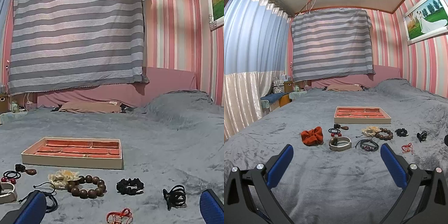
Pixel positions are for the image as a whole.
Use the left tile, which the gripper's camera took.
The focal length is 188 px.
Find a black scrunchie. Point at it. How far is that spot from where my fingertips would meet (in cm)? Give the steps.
Where the fingertips would meet: pixel (122, 190), depth ~ 12.9 cm
Black scrunchie: pixel (129, 186), depth ~ 45.7 cm
Ahead = object depth - fingertip depth = 45.7 - 12.9 = 32.8 cm
Right of the fingertips ~ 2.1 cm
Down from the fingertips ~ 8.2 cm
Straight-line distance = sqrt(ahead**2 + right**2 + down**2) = sqrt(32.8**2 + 2.1**2 + 8.2**2) = 33.9 cm
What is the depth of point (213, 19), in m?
1.59
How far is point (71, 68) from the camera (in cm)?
206.9
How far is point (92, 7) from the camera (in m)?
1.88
